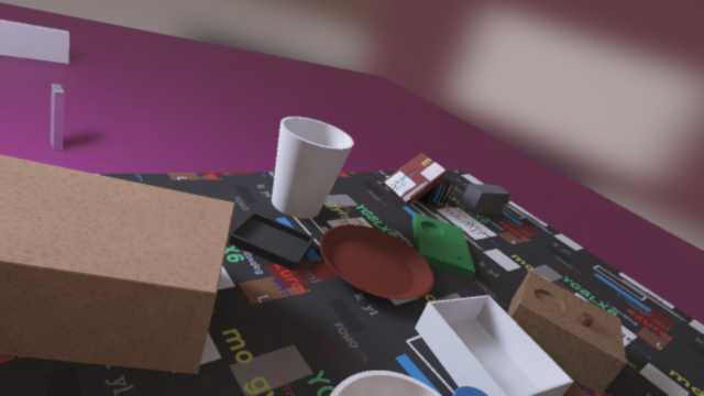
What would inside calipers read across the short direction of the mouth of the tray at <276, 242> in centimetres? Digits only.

5.4

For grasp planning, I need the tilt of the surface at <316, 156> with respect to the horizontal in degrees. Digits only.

82

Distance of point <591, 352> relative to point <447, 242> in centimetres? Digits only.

21.4

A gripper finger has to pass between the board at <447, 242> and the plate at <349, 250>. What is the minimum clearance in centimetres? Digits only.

0.7

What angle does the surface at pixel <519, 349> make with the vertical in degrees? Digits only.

0

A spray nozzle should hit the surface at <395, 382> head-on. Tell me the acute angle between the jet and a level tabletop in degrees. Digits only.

10

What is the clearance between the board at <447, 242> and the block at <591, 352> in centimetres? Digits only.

5.2

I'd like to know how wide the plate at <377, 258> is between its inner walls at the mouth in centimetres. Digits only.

12.9

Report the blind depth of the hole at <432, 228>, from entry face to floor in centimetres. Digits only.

0.8

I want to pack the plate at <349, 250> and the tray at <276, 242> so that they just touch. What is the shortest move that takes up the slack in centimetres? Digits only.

0.8

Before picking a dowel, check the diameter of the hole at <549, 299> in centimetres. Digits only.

3.4

